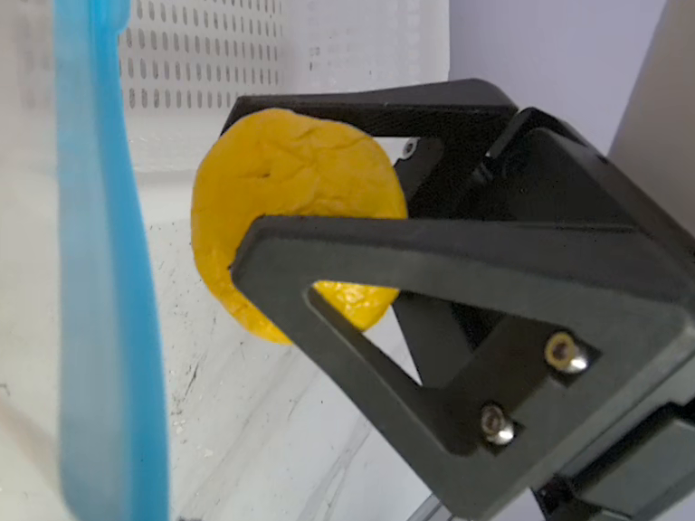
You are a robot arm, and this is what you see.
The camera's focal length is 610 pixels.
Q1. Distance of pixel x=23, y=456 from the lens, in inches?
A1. 11.2 in

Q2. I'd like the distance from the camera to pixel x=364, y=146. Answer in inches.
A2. 5.8 in

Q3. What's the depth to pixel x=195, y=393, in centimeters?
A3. 39.9 cm

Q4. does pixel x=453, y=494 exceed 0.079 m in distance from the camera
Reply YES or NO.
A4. YES

